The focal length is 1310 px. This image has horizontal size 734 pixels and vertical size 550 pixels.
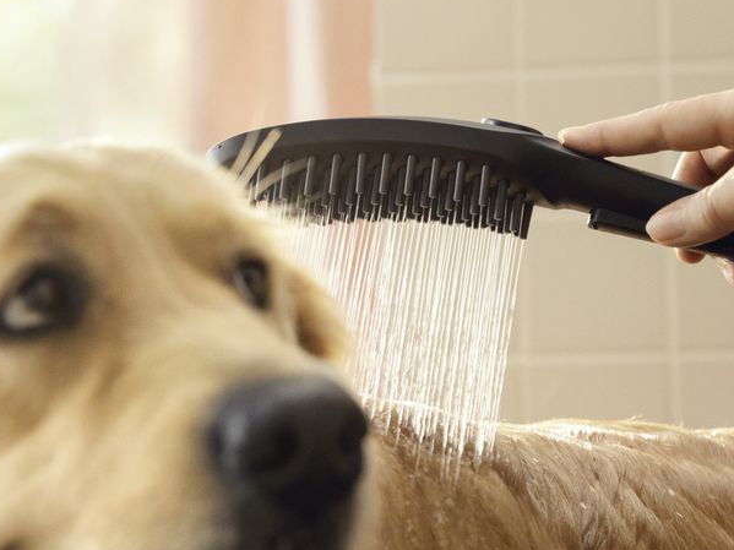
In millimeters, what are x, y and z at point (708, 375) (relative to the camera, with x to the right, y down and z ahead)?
(488, 143, 1866)

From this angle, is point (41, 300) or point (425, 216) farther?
point (425, 216)

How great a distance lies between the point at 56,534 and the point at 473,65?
4.55ft

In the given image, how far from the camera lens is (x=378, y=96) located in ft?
6.46

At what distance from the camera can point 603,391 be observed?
1881 mm

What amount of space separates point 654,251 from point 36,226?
1301 millimetres

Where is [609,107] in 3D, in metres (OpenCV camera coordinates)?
(0.36, -0.25, 1.92)

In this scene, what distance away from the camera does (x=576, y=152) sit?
94cm

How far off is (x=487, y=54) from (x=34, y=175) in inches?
50.5

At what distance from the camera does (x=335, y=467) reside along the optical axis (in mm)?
640

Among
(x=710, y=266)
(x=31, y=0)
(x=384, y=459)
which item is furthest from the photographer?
(x=31, y=0)

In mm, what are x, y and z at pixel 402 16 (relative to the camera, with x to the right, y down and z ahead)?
(53, -386, 1964)

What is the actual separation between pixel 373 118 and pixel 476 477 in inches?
10.2

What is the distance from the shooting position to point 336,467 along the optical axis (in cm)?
64

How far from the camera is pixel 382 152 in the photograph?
917 mm

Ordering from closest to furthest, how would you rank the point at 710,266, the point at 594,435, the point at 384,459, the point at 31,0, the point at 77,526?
the point at 77,526 → the point at 384,459 → the point at 594,435 → the point at 710,266 → the point at 31,0

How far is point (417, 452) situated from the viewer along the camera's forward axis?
85cm

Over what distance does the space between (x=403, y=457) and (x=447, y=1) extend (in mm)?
1235

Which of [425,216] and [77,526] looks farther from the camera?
[425,216]

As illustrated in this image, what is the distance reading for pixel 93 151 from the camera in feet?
2.61

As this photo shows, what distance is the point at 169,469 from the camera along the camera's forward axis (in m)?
0.63

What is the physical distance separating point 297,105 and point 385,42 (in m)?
0.19

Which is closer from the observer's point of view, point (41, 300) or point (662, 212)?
point (41, 300)
